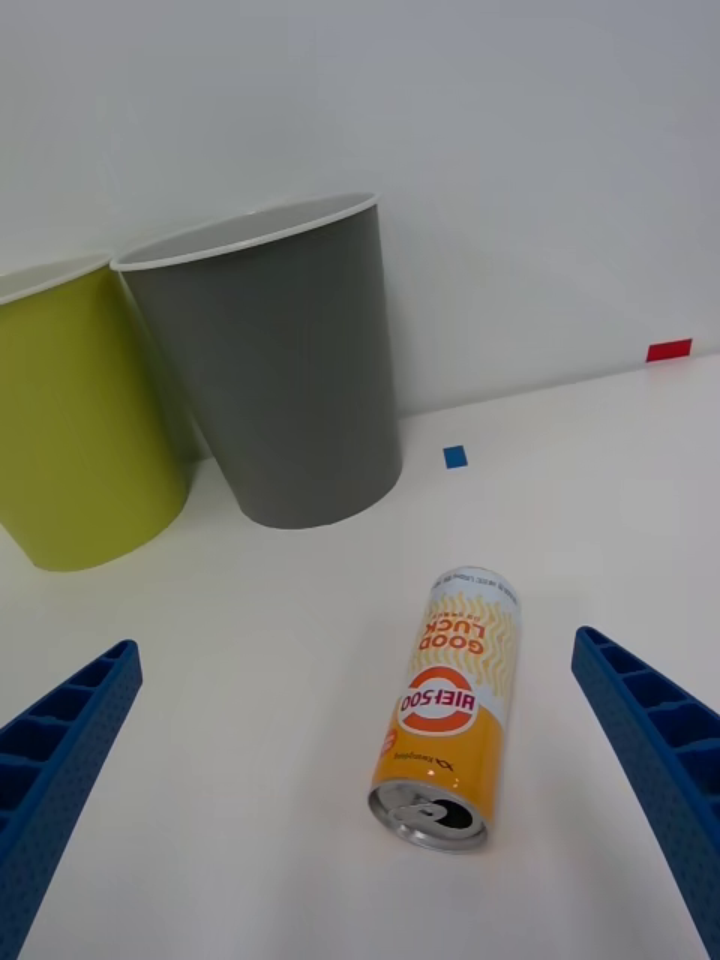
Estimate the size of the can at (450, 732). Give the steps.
Real size: about 13.9 cm
Opposite edges: (422, 845), (490, 572)
Apparent size = sqrt((490 - 422)^2 + (845 - 572)^2) = 281 px
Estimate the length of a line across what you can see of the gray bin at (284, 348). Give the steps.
Real size: about 28.5 cm
Opposite edges: (241, 216), (303, 527)
Apparent size = sqrt((303 - 241)^2 + (527 - 216)^2) = 317 px
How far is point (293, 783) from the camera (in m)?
0.30
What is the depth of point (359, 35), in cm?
46.4
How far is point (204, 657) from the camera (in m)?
0.39
